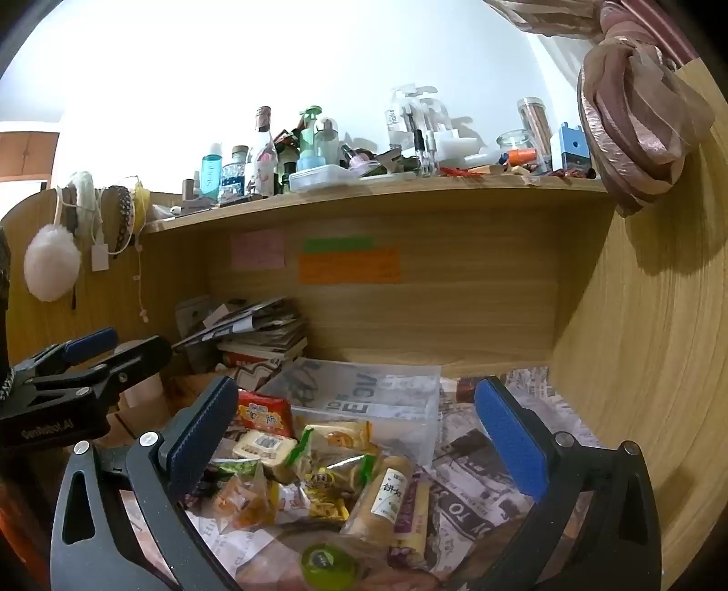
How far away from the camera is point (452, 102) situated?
43.2 centimetres

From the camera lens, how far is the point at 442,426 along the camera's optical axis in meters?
0.388

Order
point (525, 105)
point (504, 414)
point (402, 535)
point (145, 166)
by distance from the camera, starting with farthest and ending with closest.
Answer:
1. point (145, 166)
2. point (525, 105)
3. point (402, 535)
4. point (504, 414)

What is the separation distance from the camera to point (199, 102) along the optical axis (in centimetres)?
56.5

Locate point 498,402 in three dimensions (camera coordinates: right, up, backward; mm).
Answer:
(50, -36, -87)

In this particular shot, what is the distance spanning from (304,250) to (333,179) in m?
0.289

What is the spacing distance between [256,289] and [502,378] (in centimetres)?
55.4

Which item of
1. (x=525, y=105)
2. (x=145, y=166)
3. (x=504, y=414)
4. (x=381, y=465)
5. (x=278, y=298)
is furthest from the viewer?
(x=145, y=166)

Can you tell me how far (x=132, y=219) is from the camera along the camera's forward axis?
0.361m

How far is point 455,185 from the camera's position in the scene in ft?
0.880

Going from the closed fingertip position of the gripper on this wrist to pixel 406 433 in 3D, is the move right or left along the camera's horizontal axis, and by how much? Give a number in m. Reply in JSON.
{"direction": "right", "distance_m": 0.056}

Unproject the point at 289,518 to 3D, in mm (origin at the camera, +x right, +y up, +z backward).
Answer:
(-66, -209, -204)

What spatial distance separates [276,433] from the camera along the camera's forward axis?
0.323 meters

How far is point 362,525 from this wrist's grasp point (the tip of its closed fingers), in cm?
15.3

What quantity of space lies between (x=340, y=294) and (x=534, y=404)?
1.402 feet

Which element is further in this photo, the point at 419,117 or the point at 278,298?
the point at 278,298

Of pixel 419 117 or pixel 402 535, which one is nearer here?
pixel 402 535

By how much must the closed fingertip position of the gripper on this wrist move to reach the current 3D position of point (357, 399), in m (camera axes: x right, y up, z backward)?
(-0.002, -0.149, -0.379)

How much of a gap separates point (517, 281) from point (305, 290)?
421 millimetres

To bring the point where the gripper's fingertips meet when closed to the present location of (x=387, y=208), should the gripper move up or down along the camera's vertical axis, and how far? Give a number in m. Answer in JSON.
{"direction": "up", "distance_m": 0.180}

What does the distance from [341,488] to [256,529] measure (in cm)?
10.4

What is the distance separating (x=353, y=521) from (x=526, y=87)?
747mm

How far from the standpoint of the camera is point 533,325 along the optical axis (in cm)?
46.6

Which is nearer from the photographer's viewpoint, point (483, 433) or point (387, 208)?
point (483, 433)

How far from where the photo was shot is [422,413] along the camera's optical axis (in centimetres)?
42.8

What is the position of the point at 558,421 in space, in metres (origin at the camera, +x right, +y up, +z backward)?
(0.323, -0.194, -0.336)

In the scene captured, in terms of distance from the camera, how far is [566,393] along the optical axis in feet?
1.215
